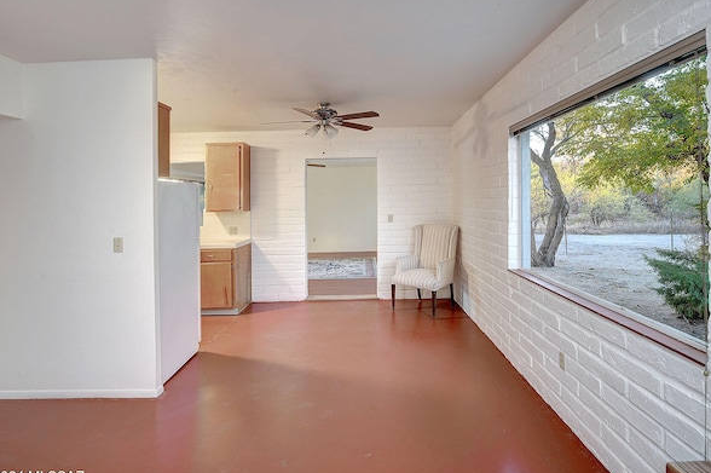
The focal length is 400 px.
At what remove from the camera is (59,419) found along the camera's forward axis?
2532 millimetres

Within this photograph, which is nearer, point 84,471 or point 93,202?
point 84,471

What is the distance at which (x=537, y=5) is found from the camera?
2114mm

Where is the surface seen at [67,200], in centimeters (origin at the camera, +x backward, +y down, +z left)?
(-282, -25, 200)

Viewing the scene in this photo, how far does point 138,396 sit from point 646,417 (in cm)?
301

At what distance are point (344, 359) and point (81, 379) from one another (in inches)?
75.3

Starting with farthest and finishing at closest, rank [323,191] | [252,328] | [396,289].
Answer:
[323,191] > [396,289] > [252,328]

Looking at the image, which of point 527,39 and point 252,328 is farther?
point 252,328

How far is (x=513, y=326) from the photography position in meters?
3.13

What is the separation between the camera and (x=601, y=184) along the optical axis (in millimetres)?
2200

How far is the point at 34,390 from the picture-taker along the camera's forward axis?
9.32ft

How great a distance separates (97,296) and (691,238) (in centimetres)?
344

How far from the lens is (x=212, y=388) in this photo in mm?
2894

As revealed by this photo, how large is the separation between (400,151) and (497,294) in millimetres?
2669

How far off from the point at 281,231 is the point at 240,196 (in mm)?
734

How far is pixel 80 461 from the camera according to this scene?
6.80 feet

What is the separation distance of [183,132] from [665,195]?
17.7 ft

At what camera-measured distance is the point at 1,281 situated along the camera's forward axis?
9.32ft

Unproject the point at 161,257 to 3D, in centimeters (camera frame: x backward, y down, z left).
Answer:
(-300, 15, 144)

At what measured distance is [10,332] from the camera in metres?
2.85

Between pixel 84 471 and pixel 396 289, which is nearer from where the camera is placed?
pixel 84 471

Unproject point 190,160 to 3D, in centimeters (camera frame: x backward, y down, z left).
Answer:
(-554, -104, 226)

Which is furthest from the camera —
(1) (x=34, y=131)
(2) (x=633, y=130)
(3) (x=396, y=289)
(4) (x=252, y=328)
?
(3) (x=396, y=289)
